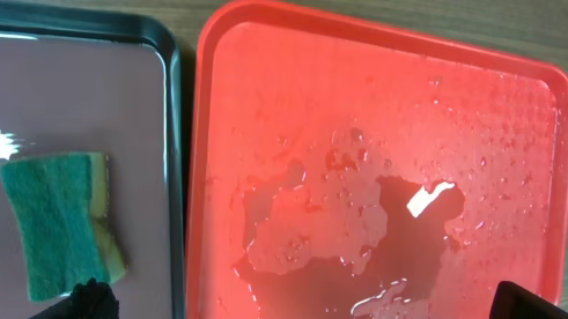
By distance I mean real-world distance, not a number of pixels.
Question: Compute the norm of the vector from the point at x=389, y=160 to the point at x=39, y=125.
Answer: About 27.2 cm

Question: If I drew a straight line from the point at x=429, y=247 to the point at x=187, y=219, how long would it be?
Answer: About 23.0 cm

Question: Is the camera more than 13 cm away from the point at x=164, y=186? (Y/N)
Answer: Y

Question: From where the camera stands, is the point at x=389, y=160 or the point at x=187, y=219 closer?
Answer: The point at x=187, y=219

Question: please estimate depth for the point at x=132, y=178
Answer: About 27.6 cm

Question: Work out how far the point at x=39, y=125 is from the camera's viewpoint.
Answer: About 25.9 cm

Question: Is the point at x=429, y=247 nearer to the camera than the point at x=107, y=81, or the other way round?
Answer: The point at x=107, y=81

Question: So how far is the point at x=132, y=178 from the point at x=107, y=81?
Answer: About 7.0 cm

